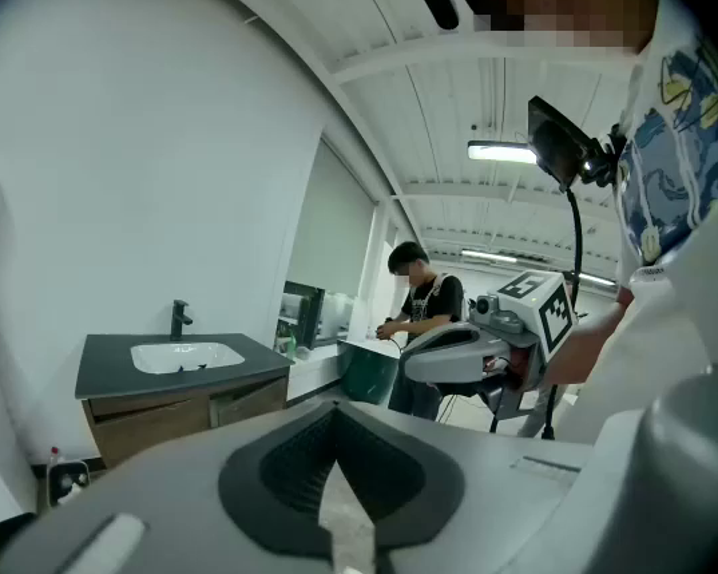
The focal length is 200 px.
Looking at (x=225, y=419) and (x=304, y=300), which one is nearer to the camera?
(x=225, y=419)

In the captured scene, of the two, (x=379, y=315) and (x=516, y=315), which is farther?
(x=379, y=315)

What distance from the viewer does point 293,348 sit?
1587mm

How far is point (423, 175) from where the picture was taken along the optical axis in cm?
241.2

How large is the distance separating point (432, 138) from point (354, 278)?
176.0 cm

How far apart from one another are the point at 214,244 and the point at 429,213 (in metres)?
3.204

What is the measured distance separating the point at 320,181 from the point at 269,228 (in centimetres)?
83.1

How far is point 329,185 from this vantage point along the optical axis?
5.955 ft

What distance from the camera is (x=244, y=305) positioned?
3.420 ft

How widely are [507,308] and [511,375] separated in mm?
68

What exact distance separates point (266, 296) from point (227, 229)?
0.470 metres

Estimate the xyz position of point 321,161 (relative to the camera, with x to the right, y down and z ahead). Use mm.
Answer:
(-315, -1146, 1669)

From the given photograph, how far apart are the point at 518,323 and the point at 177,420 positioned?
807mm

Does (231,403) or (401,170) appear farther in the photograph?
(401,170)

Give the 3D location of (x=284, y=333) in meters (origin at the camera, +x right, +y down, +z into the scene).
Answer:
(-0.634, 0.395, 1.600)

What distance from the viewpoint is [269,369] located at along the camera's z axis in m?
0.700

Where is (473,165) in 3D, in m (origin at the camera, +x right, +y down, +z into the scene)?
(1.297, -1.371, 1.977)

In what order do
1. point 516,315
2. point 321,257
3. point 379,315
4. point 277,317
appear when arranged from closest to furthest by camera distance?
point 516,315
point 277,317
point 321,257
point 379,315

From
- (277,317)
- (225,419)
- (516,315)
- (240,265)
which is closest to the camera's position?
(516,315)

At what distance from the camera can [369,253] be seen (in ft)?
8.792

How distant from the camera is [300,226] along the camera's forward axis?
1554mm

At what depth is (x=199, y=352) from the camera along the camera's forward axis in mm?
720

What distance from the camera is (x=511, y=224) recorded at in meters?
2.820
